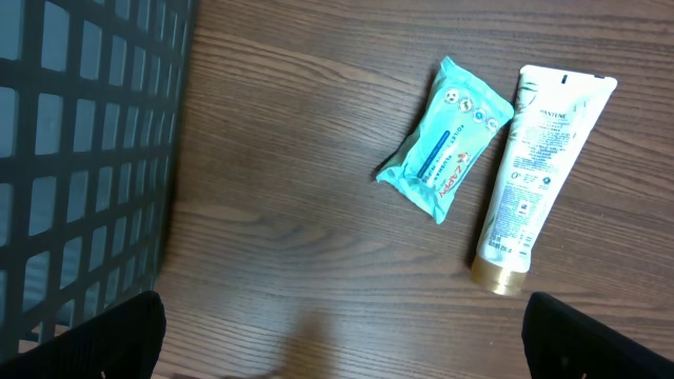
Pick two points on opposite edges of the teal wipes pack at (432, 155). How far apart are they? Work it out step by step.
True size ≈ 12.5 cm
Edges: (405, 196), (483, 81)
Apparent size = √((483 - 405)² + (196 - 81)²) = 139 px
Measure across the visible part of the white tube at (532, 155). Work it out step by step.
True size ≈ 21.5 cm
Edges: (474, 279), (571, 72)
Apparent size = √((571 - 474)² + (279 - 72)²) = 229 px
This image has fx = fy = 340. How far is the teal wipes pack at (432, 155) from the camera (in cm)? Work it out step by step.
Depth = focal length × true size / apparent size = 340 × 12.5 / 139 = 30.6 cm
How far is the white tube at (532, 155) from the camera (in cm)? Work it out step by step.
Depth = focal length × true size / apparent size = 340 × 21.5 / 229 = 31.9 cm
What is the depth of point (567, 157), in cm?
30.3
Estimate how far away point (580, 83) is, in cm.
31.4
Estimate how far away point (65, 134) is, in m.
0.160
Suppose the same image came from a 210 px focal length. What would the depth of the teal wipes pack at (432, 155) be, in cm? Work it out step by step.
Depth = focal length × true size / apparent size = 210 × 12.5 / 139 = 18.9 cm
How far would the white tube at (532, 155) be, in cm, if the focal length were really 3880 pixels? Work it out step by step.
Depth = focal length × true size / apparent size = 3880 × 21.5 / 229 = 364.3 cm
